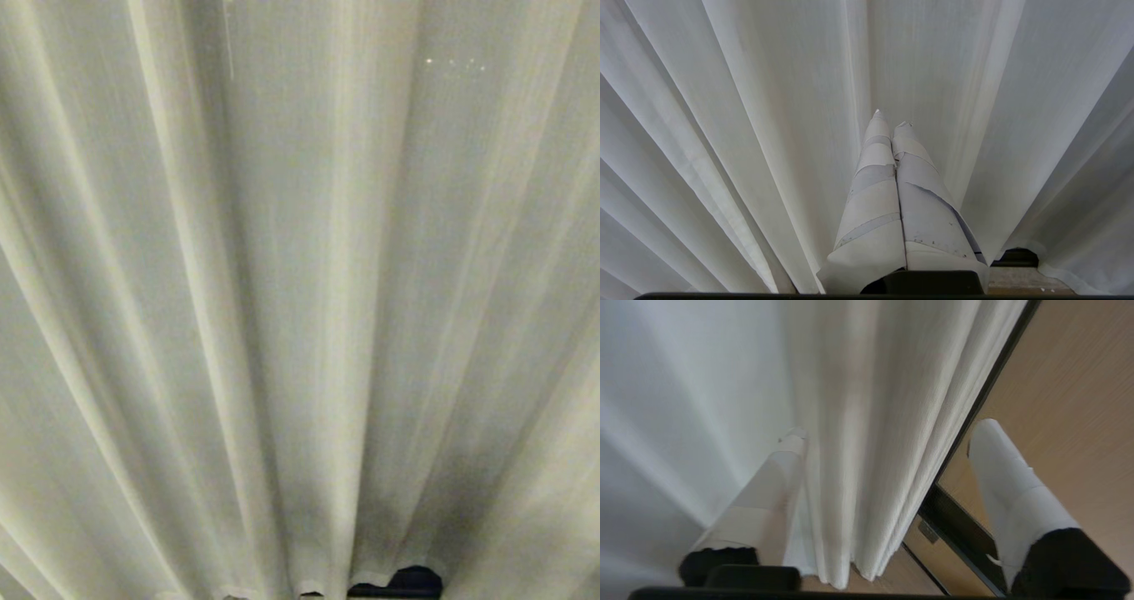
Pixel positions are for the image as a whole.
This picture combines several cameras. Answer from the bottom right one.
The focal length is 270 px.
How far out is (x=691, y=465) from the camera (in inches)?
15.07

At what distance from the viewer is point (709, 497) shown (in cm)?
44.0
